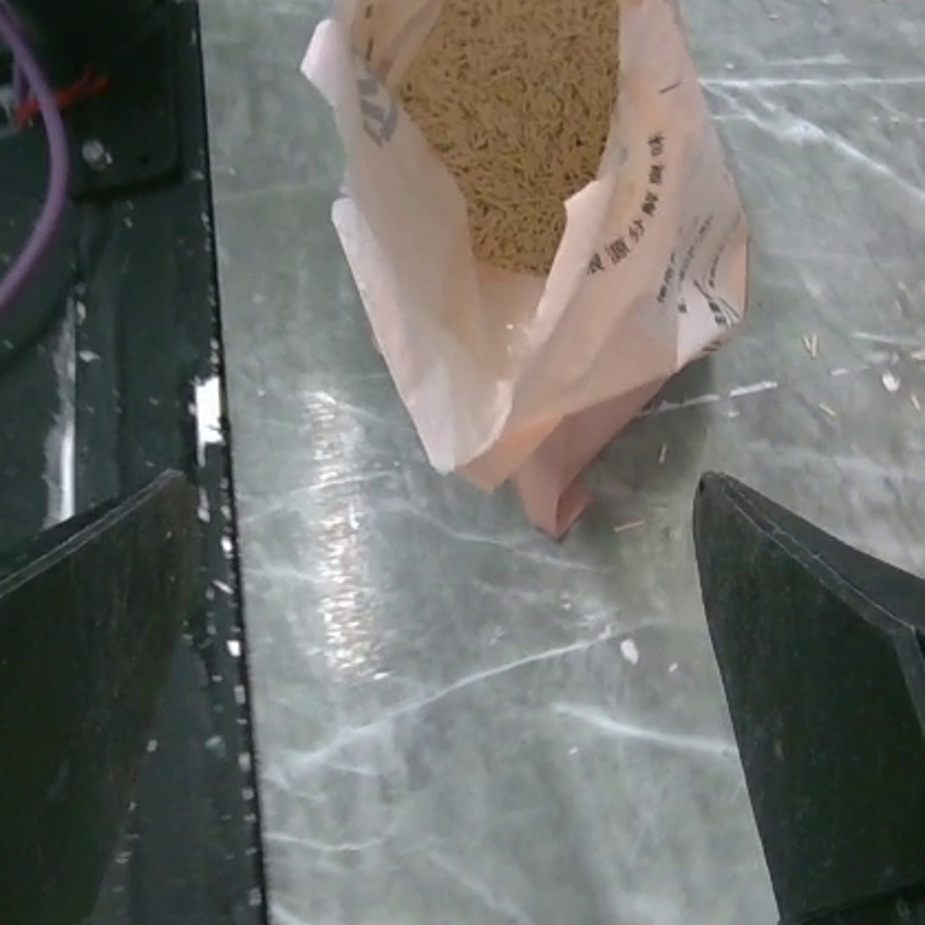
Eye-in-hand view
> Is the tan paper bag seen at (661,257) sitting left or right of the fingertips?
Right
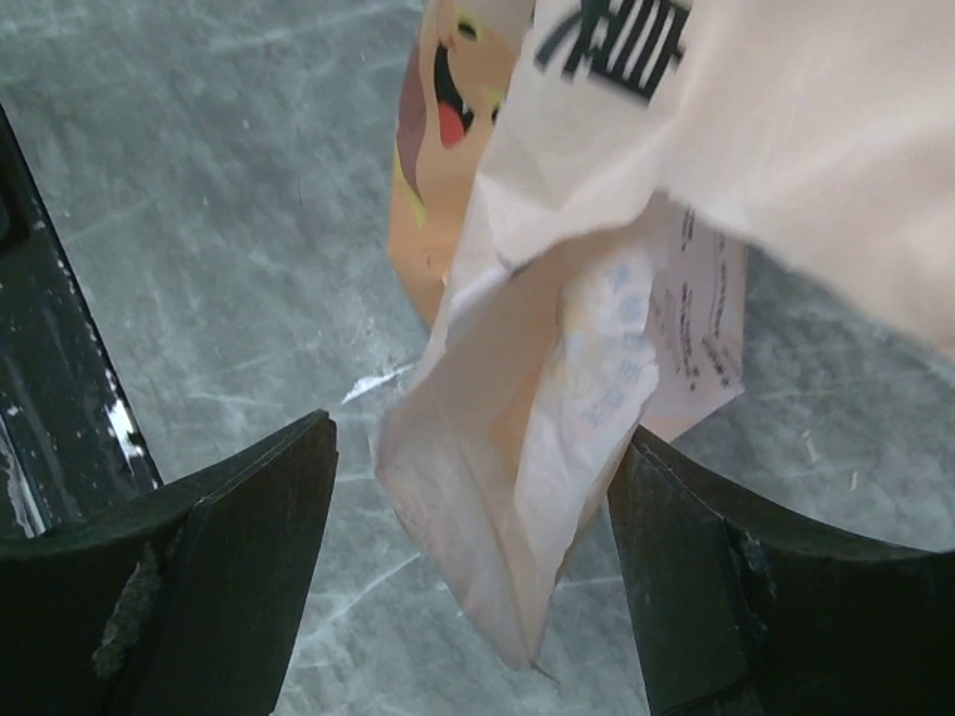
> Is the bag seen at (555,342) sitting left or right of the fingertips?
Right
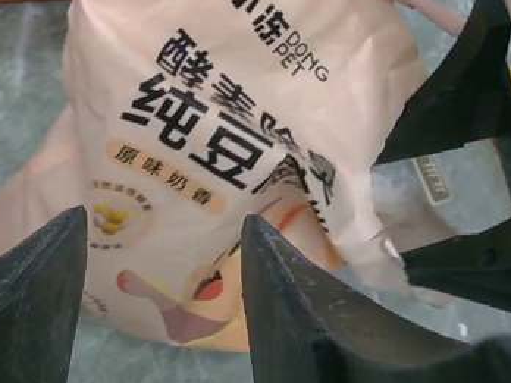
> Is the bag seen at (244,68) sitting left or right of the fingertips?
Right
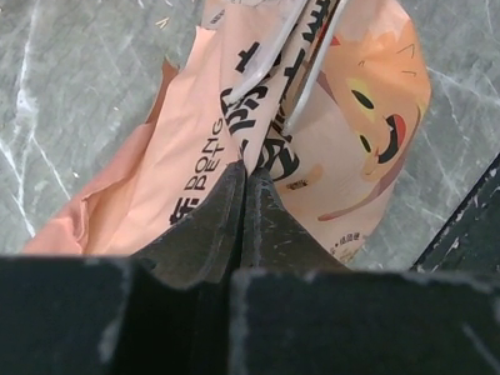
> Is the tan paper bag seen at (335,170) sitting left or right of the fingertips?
Right
